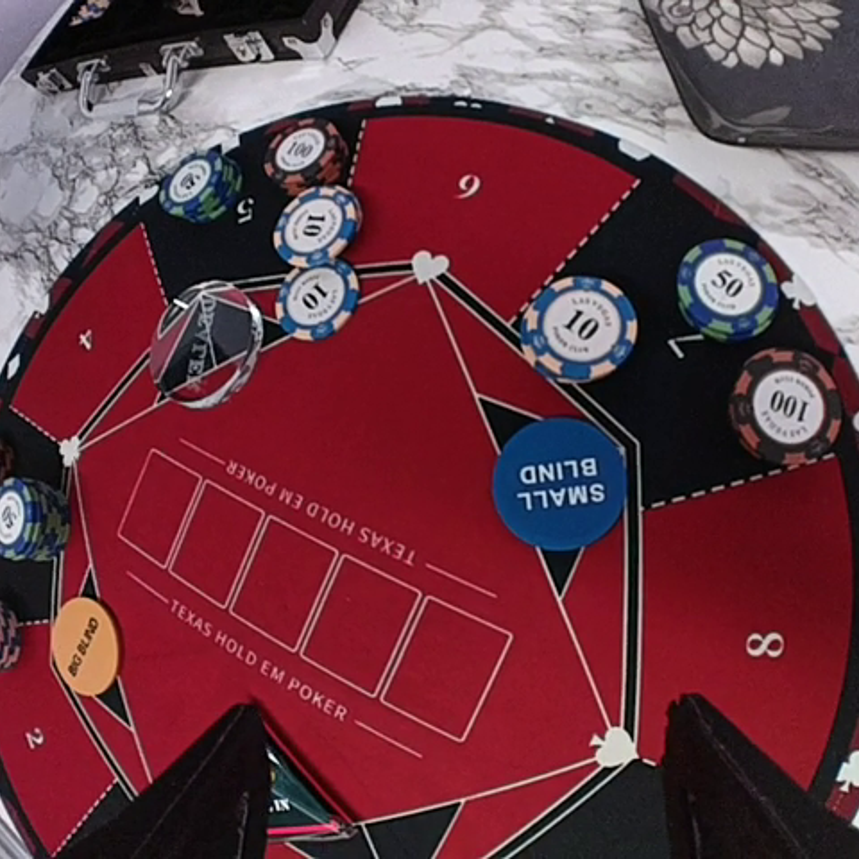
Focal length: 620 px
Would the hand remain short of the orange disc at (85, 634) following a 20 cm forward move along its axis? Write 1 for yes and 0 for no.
0
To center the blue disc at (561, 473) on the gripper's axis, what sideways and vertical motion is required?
The gripper should go 3.5 cm right and 2.4 cm down.
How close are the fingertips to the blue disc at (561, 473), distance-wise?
It's 13.6 cm.
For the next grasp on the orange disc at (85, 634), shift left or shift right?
Confirmed: left.
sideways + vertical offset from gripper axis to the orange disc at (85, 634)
It's 18.2 cm left and 11.2 cm down.
